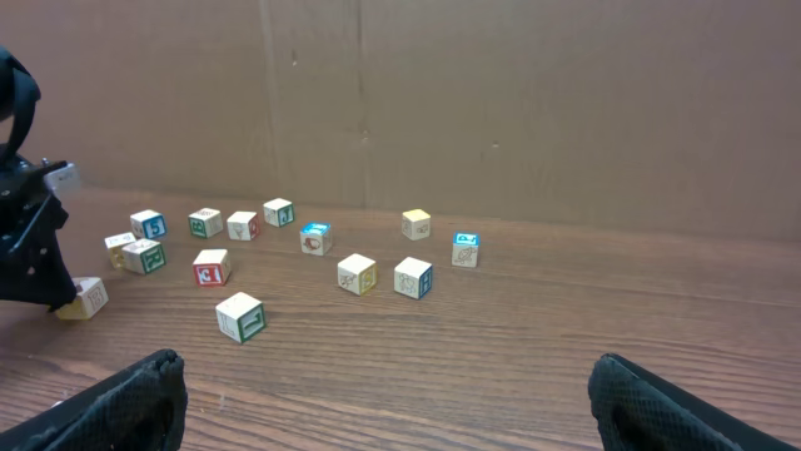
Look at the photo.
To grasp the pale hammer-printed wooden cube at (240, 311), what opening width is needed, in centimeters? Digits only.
4
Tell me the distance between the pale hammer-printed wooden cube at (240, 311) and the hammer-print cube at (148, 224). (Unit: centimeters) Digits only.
27
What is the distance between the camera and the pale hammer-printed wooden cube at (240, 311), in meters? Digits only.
0.37
